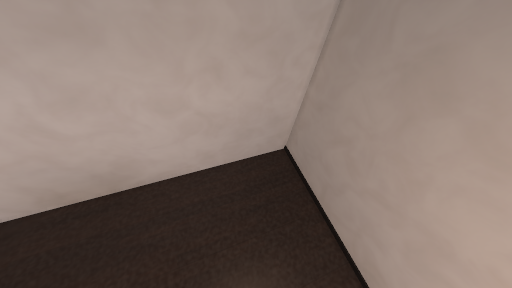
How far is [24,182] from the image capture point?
1793 mm

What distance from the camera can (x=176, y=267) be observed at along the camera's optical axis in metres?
2.004

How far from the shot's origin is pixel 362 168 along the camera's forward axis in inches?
67.63

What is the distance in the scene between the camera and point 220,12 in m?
1.293

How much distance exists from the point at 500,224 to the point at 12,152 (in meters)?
3.411

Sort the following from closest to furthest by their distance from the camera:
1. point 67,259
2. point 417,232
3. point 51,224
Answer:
point 417,232 < point 67,259 < point 51,224

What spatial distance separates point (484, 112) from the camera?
924 mm

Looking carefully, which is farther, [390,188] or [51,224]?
[51,224]

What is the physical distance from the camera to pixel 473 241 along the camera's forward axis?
108.0cm

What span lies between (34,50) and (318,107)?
2.308 metres

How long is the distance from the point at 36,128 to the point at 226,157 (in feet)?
6.151

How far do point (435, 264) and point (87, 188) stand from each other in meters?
3.452

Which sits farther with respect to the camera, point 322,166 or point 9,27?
point 322,166

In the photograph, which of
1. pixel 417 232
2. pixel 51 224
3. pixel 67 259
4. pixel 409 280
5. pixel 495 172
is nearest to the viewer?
pixel 495 172

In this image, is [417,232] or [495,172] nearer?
[495,172]

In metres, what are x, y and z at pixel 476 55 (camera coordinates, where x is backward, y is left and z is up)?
(-0.907, -1.104, 0.443)

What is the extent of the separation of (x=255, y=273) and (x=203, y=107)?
192.4 cm

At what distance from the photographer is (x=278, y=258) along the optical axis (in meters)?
2.155

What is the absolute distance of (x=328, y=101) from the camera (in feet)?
6.351

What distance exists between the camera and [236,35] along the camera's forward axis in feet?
4.764

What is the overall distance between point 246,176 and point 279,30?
1.947 metres

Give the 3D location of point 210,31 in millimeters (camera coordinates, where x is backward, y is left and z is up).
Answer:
(-1363, 342, 847)

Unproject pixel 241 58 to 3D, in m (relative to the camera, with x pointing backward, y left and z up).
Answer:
(-1.617, 0.130, 0.764)
